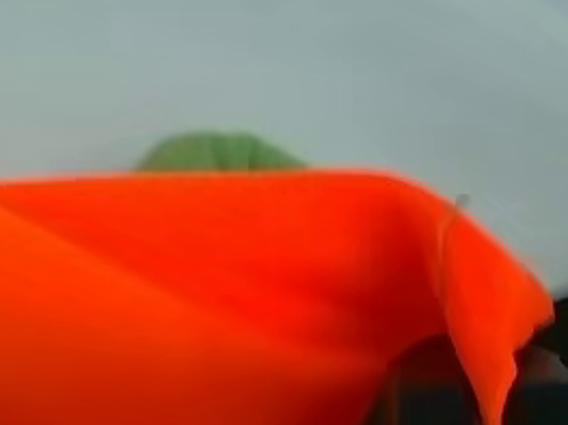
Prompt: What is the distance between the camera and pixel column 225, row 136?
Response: 24.4 cm

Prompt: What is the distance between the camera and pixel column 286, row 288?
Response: 9.8 cm

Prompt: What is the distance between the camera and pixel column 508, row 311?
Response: 8.4 cm

